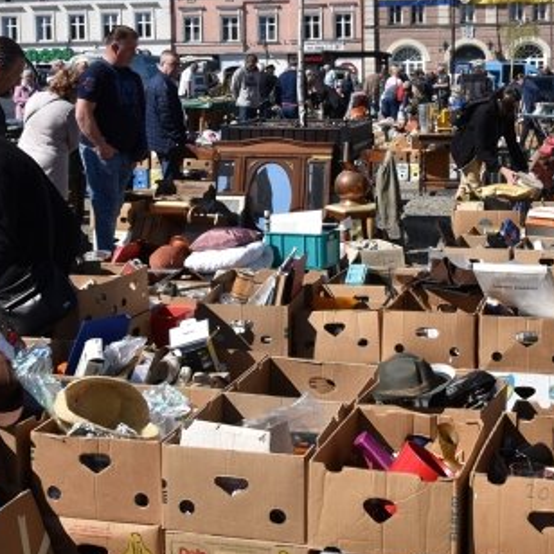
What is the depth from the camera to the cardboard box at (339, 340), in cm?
523.8
